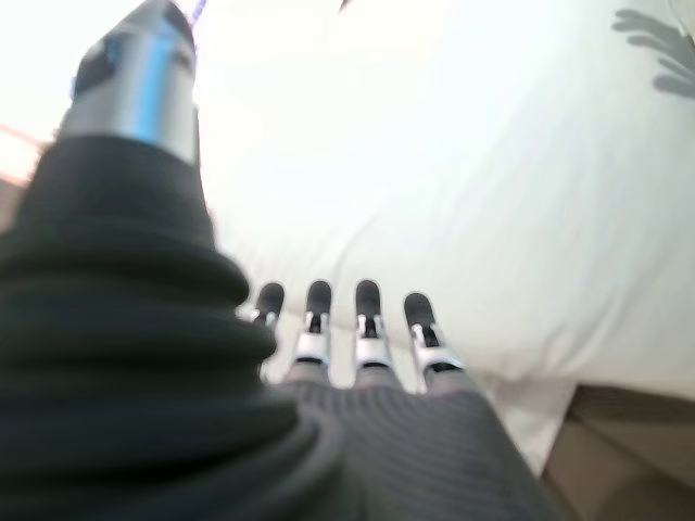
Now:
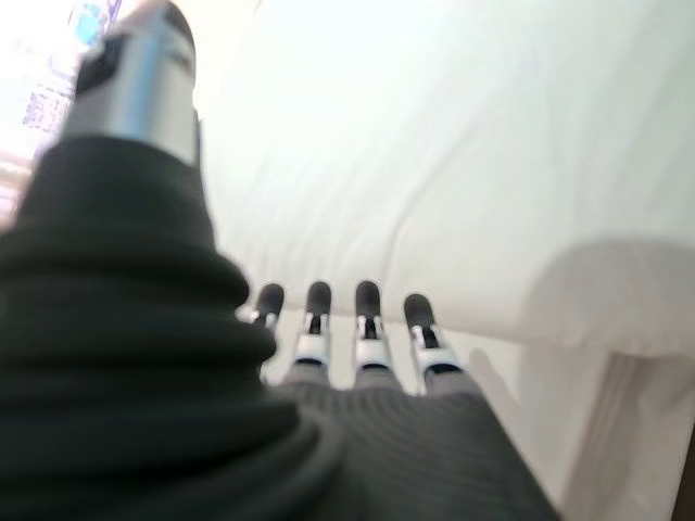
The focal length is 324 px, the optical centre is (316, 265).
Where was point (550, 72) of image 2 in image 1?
[457, 170]
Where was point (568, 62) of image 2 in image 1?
[468, 165]
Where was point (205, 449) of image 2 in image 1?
on the gripper
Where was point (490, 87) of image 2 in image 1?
[424, 172]
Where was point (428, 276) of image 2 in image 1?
hidden
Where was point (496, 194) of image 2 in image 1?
[412, 246]
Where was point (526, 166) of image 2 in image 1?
[431, 230]
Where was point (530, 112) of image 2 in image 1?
[441, 194]
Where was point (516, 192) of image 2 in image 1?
[422, 247]
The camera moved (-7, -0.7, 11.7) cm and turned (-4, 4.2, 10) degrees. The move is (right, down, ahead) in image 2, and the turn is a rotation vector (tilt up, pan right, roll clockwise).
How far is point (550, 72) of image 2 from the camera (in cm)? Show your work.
Match in image 1: (457, 170)
Lens distortion: small
With the camera's turn undone = (457, 170) rotated by (4, -4.2, -10) degrees = (413, 127)
Shift in x = 413 - 550 = -137 px
Pixels from centre = 413 - 316 = 97 px
Depth = (focal length * move right - pixels from centre * move ahead) / shift = (324 * (-7) - 97 * 11.7) / (-137) = (-2268 - 1134.9) / (-137) = -3402.9 / (-137) = 24.8 cm
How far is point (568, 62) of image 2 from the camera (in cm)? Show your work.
Match in image 1: (468, 165)
Lens distortion: small
With the camera's turn undone = (468, 165) rotated by (4, -4.2, -10) degrees = (422, 120)
Shift in x = 422 - 568 = -146 px
Pixels from centre = 422 - 316 = 106 px
Depth = (focal length * move right - pixels from centre * move ahead) / shift = (324 * (-7) - 106 * 11.7) / (-146) = (-2268 - 1240.2) / (-146) = -3508.2 / (-146) = 24.0 cm
